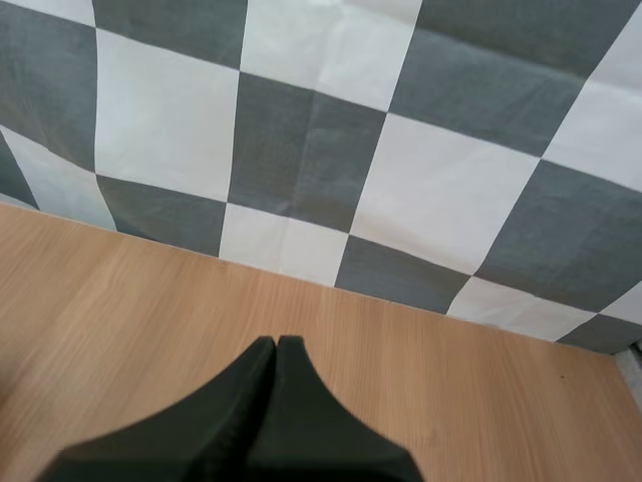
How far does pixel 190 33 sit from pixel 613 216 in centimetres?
45.5

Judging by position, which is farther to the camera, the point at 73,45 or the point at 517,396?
the point at 517,396

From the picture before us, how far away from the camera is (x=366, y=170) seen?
424mm

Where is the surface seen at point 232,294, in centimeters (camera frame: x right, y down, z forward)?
(-11.1, 6.0, 47.2)

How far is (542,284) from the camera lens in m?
0.45

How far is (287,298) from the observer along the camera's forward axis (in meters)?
0.49

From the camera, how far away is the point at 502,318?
50.4 cm

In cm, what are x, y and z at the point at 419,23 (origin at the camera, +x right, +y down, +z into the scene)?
(8.3, -19.2, 33.4)

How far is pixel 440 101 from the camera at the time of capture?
0.37m

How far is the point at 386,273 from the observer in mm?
496

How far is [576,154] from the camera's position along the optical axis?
0.36 m

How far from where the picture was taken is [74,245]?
18.66 inches

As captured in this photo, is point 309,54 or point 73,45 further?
point 73,45

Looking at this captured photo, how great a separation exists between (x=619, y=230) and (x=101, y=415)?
0.53m

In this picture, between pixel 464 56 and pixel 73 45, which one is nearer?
pixel 464 56

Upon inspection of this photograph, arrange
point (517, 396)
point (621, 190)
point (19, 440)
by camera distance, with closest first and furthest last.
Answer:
point (19, 440), point (621, 190), point (517, 396)

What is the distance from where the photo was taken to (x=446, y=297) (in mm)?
500

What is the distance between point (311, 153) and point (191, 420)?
1.267 ft

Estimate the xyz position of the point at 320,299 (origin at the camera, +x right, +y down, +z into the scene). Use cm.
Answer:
(-0.4, 6.9, 49.6)

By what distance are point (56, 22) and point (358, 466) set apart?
1.646ft

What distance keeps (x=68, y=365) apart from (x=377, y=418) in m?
0.31

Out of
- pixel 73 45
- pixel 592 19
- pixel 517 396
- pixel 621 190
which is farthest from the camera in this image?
pixel 517 396

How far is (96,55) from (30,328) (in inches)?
11.36
